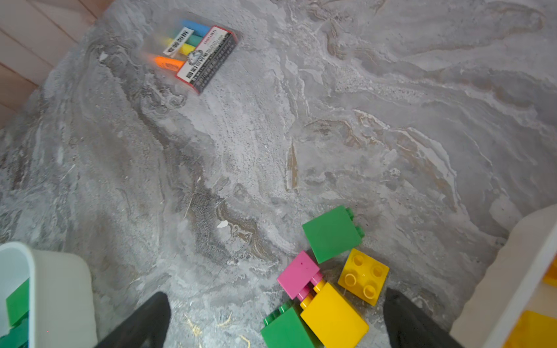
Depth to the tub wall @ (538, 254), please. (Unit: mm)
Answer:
~121 mm
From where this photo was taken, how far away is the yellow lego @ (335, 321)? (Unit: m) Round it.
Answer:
~0.16 m
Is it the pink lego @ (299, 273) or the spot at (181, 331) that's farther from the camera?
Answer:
The spot at (181, 331)
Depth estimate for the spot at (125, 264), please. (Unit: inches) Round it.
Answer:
~10 in
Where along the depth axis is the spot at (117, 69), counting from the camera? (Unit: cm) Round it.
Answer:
~37 cm
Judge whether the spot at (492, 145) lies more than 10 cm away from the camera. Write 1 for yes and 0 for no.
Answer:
1
